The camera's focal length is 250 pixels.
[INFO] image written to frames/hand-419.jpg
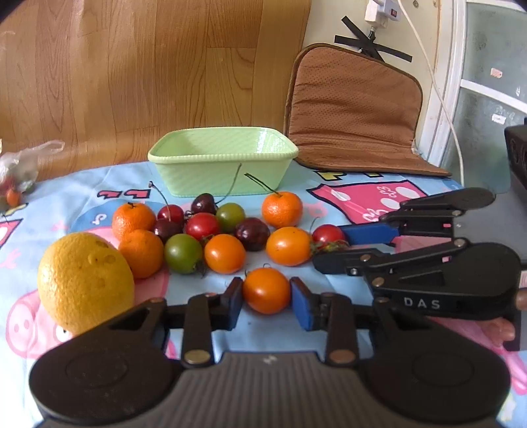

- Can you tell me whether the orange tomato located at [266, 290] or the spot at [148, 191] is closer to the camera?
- the orange tomato located at [266, 290]
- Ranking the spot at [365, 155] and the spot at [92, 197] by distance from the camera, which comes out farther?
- the spot at [365, 155]
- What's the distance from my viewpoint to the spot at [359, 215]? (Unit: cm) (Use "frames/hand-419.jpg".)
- 26.5 centimeters
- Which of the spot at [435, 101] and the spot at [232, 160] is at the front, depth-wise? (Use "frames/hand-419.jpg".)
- the spot at [232, 160]
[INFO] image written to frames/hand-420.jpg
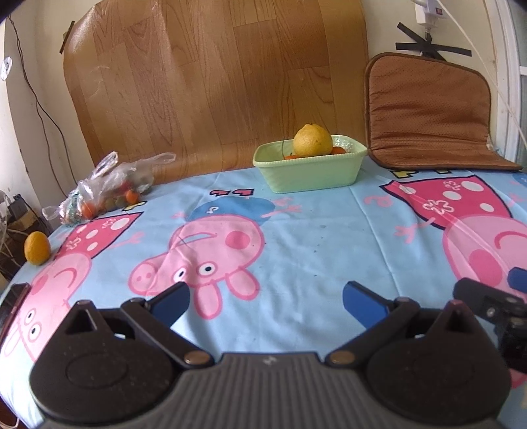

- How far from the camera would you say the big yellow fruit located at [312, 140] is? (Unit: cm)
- 35.9 centimeters
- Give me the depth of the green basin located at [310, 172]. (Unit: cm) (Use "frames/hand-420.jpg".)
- 33.7 centimeters
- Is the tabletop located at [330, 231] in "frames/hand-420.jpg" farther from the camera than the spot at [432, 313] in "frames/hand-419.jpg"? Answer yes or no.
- yes
